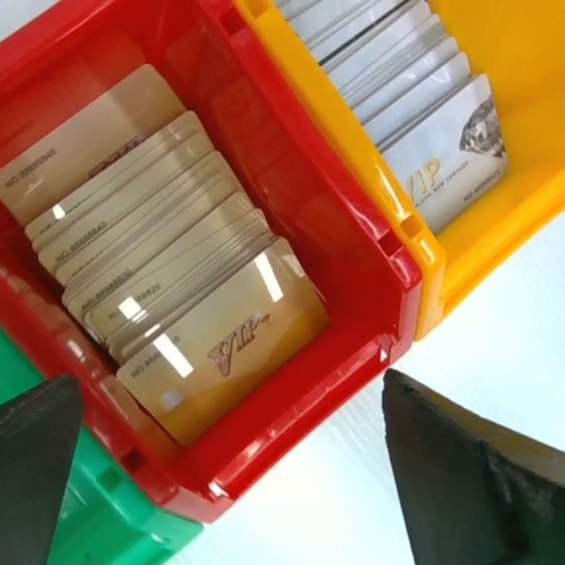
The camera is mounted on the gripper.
Q: Which way should the end effector shift to line up with the red bin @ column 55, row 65, left or right?
1) right
2) left
A: 2)
Q: I need the approach-axis distance from the fingertips to the red bin.
1) 18.8 cm
2) 9.1 cm
A: 2)
